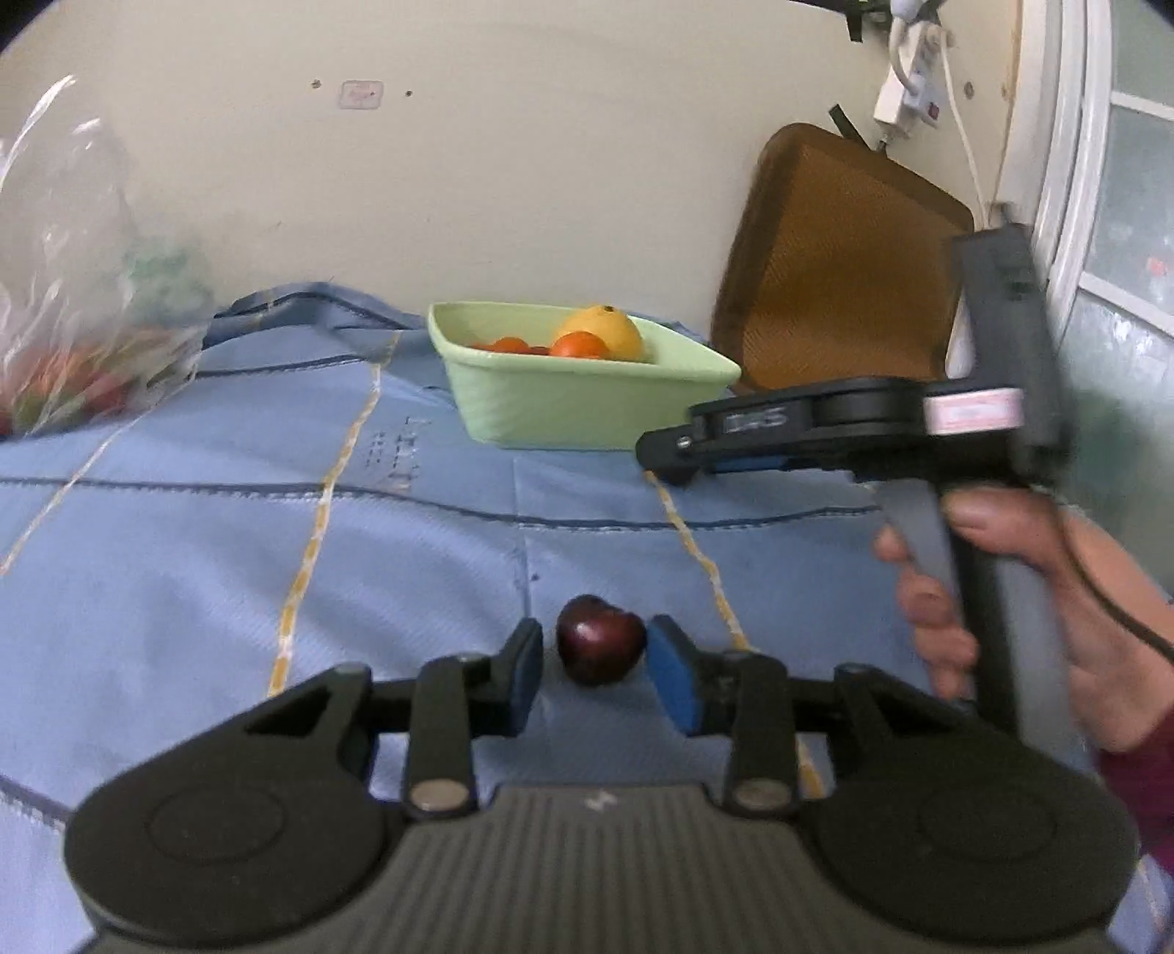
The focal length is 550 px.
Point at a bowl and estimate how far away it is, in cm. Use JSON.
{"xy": [587, 410], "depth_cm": 27.2}
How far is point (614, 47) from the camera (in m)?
0.332
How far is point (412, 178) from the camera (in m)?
0.356
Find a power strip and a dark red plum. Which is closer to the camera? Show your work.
Power strip: pixel (910, 88), depth ~ 33.9 cm
Dark red plum: pixel (599, 649), depth ~ 14.7 cm
Comparison: 14.7 < 33.9
Closer: dark red plum
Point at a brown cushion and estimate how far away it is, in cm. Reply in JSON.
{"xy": [837, 265], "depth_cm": 47.9}
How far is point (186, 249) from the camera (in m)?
0.285
